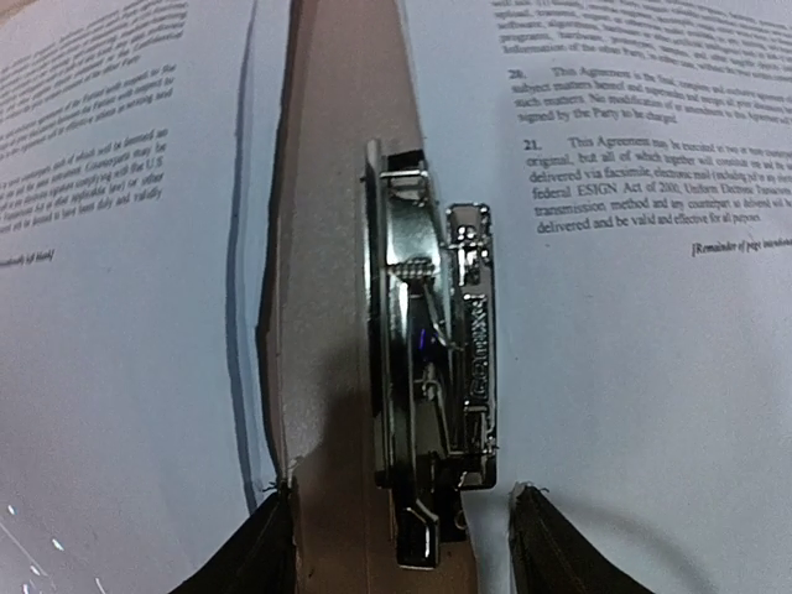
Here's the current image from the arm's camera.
Input: Could you estimate how far the shiny metal clip near [432, 371] is from the fingertips of the gripper? A rough figure will do.
Output: I'd put it at 4 cm.
